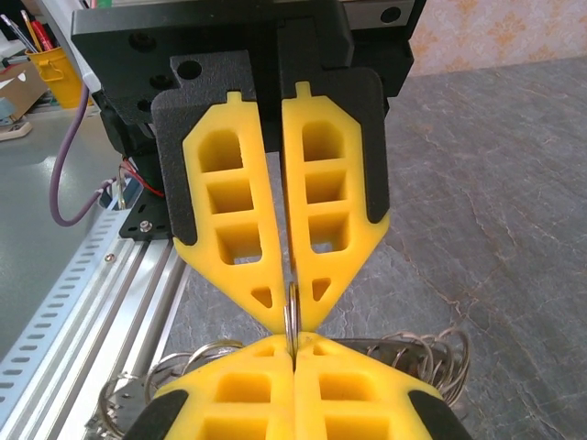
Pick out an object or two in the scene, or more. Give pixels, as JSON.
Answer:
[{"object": "keyring", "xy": [293, 308]}]

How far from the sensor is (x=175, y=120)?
0.091m

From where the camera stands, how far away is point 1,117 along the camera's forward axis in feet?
2.278

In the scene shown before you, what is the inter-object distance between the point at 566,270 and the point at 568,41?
1.734 feet

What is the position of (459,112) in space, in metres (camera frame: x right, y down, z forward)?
(0.226, -0.146, 0.498)

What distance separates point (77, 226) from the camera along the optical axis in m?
0.442

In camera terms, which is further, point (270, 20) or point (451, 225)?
point (451, 225)

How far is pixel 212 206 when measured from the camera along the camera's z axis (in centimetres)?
9.4

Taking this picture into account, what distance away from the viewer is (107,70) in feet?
0.326

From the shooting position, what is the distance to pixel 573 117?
447mm

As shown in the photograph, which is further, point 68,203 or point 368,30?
point 68,203

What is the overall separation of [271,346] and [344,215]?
0.038 metres

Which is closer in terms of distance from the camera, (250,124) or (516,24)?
(250,124)

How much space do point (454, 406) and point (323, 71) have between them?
0.236m

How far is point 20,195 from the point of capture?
0.519 meters

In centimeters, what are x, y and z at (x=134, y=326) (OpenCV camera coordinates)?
(-14.7, 9.9, 32.2)

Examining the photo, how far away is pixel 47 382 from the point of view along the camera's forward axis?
29.3 centimetres

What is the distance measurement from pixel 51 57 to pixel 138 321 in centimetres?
60.3
